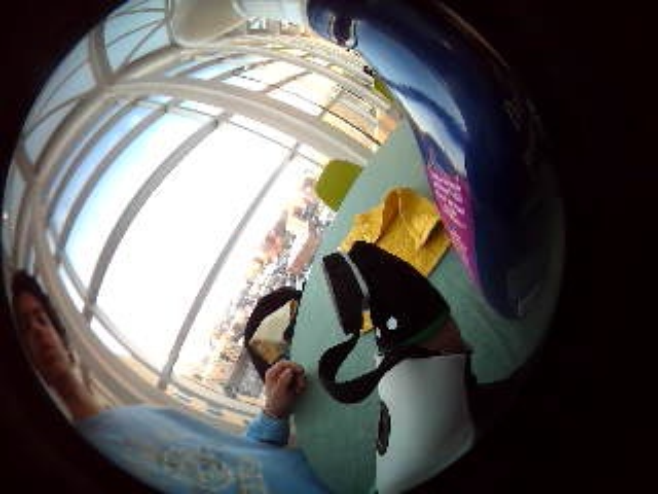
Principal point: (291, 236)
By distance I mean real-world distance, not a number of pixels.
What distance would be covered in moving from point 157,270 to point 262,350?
136.5cm

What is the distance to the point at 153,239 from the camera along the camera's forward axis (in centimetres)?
130.8

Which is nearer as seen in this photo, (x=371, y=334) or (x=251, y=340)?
(x=371, y=334)

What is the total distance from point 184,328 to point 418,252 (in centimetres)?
174.5

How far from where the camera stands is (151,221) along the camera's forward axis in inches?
52.71

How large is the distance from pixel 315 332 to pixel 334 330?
3.18 inches

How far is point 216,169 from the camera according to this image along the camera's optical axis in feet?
5.58

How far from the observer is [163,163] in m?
1.36

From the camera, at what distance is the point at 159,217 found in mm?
1380

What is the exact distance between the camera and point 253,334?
732mm

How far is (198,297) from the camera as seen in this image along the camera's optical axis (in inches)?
50.13

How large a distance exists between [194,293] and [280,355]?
1.14 m

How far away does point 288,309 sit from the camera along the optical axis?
74.0 cm

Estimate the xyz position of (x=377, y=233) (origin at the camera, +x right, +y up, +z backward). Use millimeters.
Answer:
(197, 6, -339)

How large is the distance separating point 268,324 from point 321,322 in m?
0.46

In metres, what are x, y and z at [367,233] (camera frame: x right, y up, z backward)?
(0.195, 0.006, -0.389)

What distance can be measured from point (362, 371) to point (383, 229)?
27.1cm

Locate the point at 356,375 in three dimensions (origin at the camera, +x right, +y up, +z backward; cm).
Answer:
(9.5, -20.6, -17.3)

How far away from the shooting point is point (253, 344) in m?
0.65
